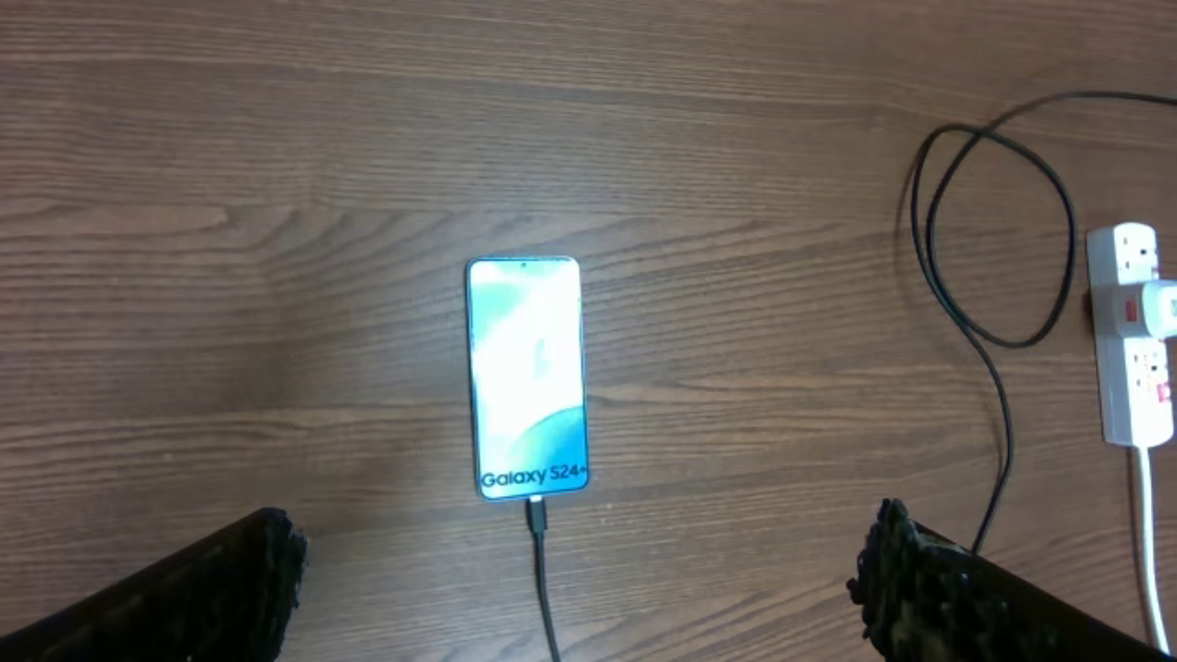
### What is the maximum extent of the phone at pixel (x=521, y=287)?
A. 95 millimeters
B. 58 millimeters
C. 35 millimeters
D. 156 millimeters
D

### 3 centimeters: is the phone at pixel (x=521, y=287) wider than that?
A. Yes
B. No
A

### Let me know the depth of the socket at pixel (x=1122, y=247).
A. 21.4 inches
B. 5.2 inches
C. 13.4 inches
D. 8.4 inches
A

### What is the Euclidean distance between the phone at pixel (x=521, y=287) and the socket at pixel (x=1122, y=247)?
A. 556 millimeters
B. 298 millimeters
A

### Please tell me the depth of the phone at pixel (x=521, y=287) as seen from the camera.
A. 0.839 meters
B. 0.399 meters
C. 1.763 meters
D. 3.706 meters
B

